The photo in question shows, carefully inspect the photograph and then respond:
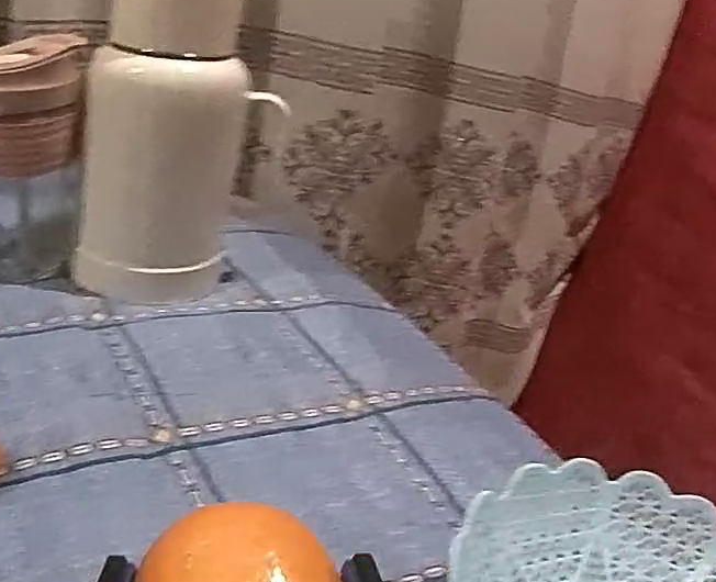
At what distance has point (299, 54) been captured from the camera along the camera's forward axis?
71.7cm

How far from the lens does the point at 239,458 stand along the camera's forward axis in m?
0.360

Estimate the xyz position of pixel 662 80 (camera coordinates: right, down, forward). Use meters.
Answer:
(0.572, -0.402, 1.124)

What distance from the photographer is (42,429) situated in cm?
33.3

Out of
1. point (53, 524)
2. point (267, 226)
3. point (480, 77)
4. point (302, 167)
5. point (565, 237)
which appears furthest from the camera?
point (565, 237)

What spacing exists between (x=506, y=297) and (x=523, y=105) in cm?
32.4

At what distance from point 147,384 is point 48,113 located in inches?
7.95

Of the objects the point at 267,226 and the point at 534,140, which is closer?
the point at 267,226

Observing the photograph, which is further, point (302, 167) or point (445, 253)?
point (445, 253)

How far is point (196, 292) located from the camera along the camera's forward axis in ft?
1.666

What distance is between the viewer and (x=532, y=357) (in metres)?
1.231

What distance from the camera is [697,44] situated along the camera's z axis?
106.9 centimetres

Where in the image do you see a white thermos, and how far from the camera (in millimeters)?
[161, 138], 441 millimeters

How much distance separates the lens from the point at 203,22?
0.429 m

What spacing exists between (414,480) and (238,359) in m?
0.143

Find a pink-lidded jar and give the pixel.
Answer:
(22, 127)

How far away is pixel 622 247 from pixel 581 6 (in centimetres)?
44.4

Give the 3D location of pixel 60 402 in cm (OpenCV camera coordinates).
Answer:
(-16.9, 6.1, 35.6)

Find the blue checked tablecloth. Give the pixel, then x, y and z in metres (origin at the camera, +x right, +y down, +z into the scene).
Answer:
(49, 380), at (-0.183, 0.050, 0.370)

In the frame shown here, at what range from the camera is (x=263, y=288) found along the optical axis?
544mm
